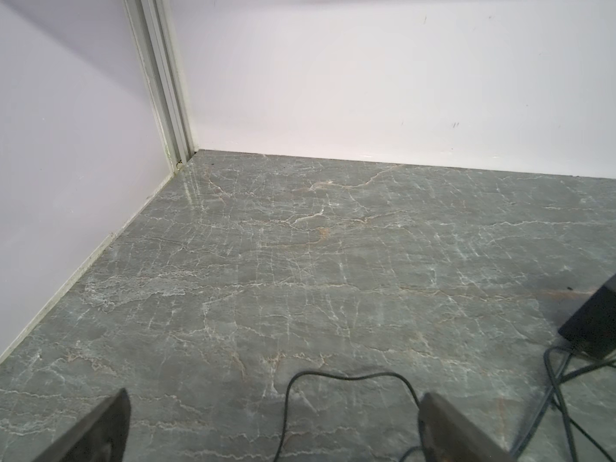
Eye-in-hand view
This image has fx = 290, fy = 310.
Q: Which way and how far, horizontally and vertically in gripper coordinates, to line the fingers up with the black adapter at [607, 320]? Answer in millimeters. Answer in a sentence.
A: The in-plane displacement from the gripper axis to the black adapter at [607, 320] amounts to 218 mm to the right and 34 mm down.
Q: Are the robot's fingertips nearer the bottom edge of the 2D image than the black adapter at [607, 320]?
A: Yes.
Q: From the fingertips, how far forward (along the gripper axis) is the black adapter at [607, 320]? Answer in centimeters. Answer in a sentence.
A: To be level with the black adapter at [607, 320], the gripper must still advance 8.1 cm.
